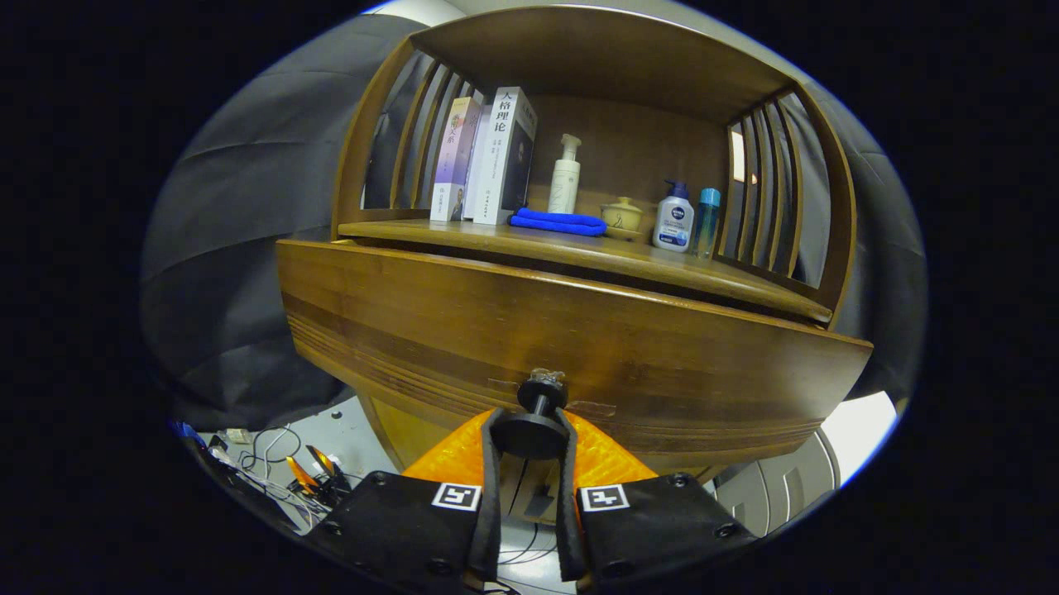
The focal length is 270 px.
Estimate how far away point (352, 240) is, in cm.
24.3
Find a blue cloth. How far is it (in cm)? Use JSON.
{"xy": [557, 221], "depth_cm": 36.7}
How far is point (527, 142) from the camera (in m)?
0.396
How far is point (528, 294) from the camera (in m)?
0.135
